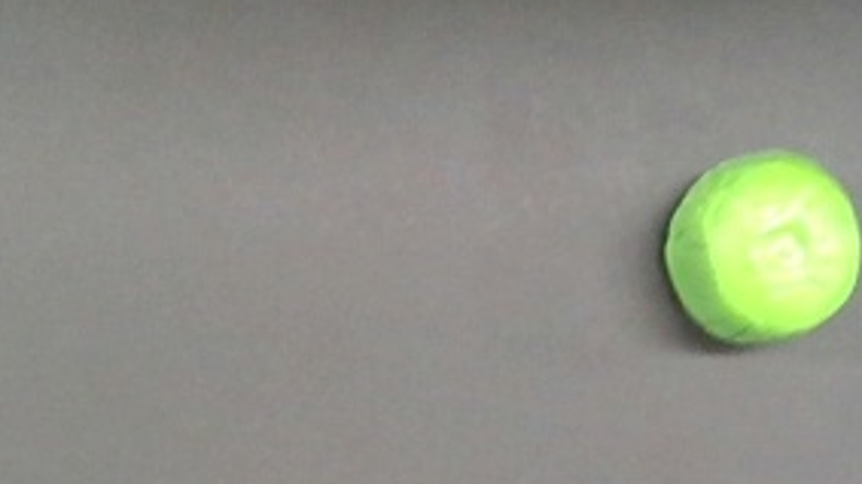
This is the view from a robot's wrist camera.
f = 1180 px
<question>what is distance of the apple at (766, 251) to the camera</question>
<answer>43.0 cm.</answer>
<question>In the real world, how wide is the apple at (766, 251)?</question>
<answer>7.5 cm.</answer>
